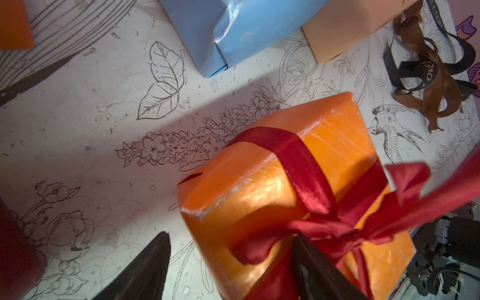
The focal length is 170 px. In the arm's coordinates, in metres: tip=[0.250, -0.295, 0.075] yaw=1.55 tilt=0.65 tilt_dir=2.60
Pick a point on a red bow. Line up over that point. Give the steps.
Red bow: pixel (324, 222)
Going straight down, the gripper lands at: (231, 242)
Offset right in the image ≈ 0.043 m
Offset up in the image ≈ 0.013 m
Image right, in the arm's axes = (cos(yaw), sin(yaw)) = (cos(1.55), sin(1.55)) = (0.021, 1.000)
Image up, in the arm's axes = (-sin(yaw), cos(yaw)) = (-1.000, 0.021)
Move = offset right × image right + offset up × image up = 0.043 × (0.021, 1.000) + 0.013 × (-1.000, 0.021) = (-0.012, 0.043) m
Goal = tip + move = (0.250, -0.295) + (-0.012, 0.043) = (0.238, -0.252) m
Length of the move = √((-0.012)² + 0.043²) = 0.045 m
Lined up before the move (within 0.02 m)? 0.045 ≥ 0.02, so no
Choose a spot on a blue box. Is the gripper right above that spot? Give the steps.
Blue box: pixel (225, 30)
Going straight down, the gripper lands at: (231, 242)
Offset right in the image ≈ -0.006 m
Offset up in the image ≈ 0.113 m
Image right, in the arm's axes = (cos(yaw), sin(yaw)) = (cos(1.55), sin(1.55)) = (0.021, 1.000)
Image up, in the arm's axes = (-sin(yaw), cos(yaw)) = (-1.000, 0.021)
Move = offset right × image right + offset up × image up = -0.006 × (0.021, 1.000) + 0.113 × (-1.000, 0.021) = (-0.113, -0.004) m
Goal = tip + move = (0.250, -0.295) + (-0.113, -0.004) = (0.137, -0.299) m
Length of the move = √((-0.113)² + (-0.004)²) = 0.113 m
Lined up (within 0.02 m)? 0.113 ≥ 0.02, so no
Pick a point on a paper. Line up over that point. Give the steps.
Paper: pixel (92, 174)
Going straight down, the gripper lands at: (231, 242)
Offset right in the image ≈ -0.089 m
Offset up in the image ≈ 0.034 m
Image right, in the arm's axes = (cos(yaw), sin(yaw)) = (cos(1.55), sin(1.55)) = (0.021, 1.000)
Image up, in the arm's axes = (-sin(yaw), cos(yaw)) = (-1.000, 0.021)
Move = offset right × image right + offset up × image up = -0.089 × (0.021, 1.000) + 0.034 × (-1.000, 0.021) = (-0.036, -0.088) m
Goal = tip + move = (0.250, -0.295) + (-0.036, -0.088) = (0.214, -0.383) m
Length of the move = √((-0.036)² + (-0.088)²) = 0.095 m
Lined up before the move (within 0.02 m)? 0.095 ≥ 0.02, so no
